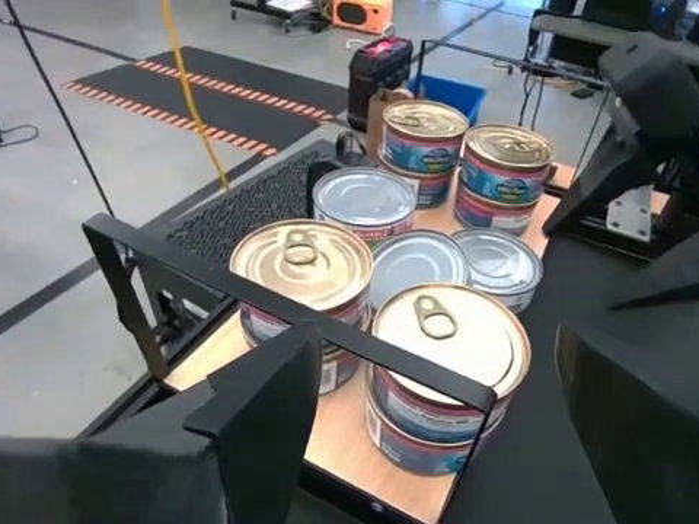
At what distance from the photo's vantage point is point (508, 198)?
43.1 cm

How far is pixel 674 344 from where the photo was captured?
417mm

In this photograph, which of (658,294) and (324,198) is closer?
(658,294)

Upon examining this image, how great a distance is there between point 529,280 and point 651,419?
31.9 centimetres

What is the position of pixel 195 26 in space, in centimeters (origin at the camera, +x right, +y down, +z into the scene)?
(-116.6, -180.4, 374.9)

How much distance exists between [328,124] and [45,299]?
156.9cm

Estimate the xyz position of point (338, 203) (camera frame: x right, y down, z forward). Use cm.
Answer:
(-0.8, -4.7, 38.2)

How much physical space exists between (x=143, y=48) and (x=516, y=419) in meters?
3.673

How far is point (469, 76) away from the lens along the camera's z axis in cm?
331.1

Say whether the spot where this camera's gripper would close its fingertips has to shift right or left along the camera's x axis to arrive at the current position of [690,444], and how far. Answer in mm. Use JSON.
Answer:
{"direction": "right", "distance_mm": 26}

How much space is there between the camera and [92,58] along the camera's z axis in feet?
10.271

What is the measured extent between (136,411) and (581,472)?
31.8cm

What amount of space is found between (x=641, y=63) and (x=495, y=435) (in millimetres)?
265

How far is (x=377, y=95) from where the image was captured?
6.995 ft

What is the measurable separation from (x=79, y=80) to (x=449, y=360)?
3257 mm

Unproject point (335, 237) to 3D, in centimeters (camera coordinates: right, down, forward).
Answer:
(-0.8, -1.6, 31.5)

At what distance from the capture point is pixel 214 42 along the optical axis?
3480 millimetres

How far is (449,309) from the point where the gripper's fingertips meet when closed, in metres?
0.168

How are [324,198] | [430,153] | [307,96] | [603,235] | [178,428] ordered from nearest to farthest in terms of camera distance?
1. [178,428]
2. [324,198]
3. [430,153]
4. [603,235]
5. [307,96]

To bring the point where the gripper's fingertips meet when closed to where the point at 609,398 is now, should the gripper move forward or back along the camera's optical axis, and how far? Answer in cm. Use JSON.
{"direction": "back", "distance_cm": 2.8}

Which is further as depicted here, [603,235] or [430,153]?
[603,235]

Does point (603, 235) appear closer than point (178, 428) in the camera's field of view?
No

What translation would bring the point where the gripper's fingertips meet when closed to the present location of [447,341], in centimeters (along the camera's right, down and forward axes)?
(3.3, 2.3, 14.6)

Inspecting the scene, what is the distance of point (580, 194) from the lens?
0.259 m

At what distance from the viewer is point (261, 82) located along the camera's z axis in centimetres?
299.3

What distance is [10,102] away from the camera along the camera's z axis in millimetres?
2607

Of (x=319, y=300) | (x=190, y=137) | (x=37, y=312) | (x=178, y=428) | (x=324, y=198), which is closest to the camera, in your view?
(x=178, y=428)
